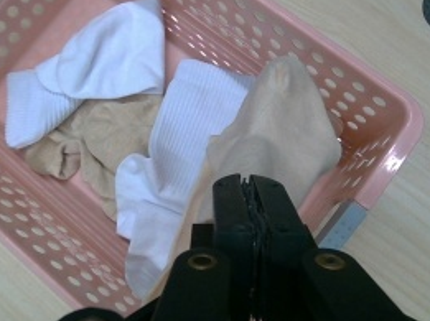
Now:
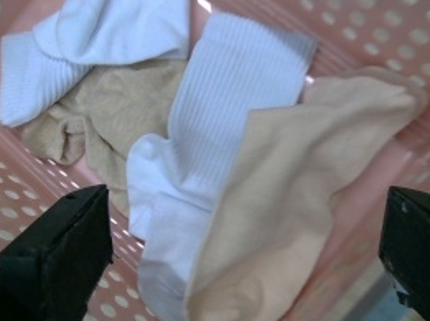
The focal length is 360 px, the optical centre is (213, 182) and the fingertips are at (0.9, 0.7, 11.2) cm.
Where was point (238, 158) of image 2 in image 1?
[202, 172]
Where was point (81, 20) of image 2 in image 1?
[78, 64]
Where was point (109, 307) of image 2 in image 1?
[104, 289]
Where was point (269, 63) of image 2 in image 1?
[227, 98]
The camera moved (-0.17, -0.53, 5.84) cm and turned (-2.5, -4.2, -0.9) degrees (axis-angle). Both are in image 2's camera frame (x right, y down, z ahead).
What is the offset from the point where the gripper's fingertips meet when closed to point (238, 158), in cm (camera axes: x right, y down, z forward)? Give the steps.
Match in image 1: (202, 172)
Lens distortion: small
Corrected for the turn = (202, 172) rotated by (2.5, 4.2, 0.9) degrees = (229, 156)
Parallax in x = 229 − 238 = -9 px, too small to triangulate
Depth by eye ≈ 16.8 cm
Right of the camera = (x − centre x) × depth ÷ focal length = (238 − 213) × 16.8 ÷ 360 = 1.2 cm
Down from the camera = (y − centre y) × depth ÷ focal length = (158 − 182) × 16.8 ÷ 360 = -1.1 cm
Offset = (right, down, depth) − fingertips = (1.2, -1.1, 16.8) − (0.9, 0.7, 11.2) = (0.3, -1.8, 5.6) cm
Is that point where the fingertips would close? no
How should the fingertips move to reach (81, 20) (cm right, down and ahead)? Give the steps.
Match in image 1: (78, 64)
Lens distortion: small
Corrected for the turn = (78, 64) rotated by (2.5, 4.2, 0.9) degrees = (107, 48)
Parallax in y = 48 − 20 = 28 px
Pixels from centre = 48 − 182 = -134 px
Depth = (focal length × move down − pixels from centre × move ahead) ÷ parallax = (360 × (-0.53) − (-134) × 5.84) ÷ 28 = (-190.8 − (-782.56)) ÷ 28 = 591.76 ÷ 28 = 21.1 cm
Right of the camera = (x − centre x) × depth ÷ focal length = (81 − 213) × 21.1 ÷ 360 = -7.7 cm
Down from the camera = (y − centre y) × depth ÷ focal length = (20 − 182) × 21.1 ÷ 360 = -9.5 cm
Offset = (right, down, depth) − fingertips = (-7.7, -9.5, 21.1) − (0.9, 0.7, 11.2) = (-8.6, -10.2, 9.9) cm
Is that point where the fingertips would close? no
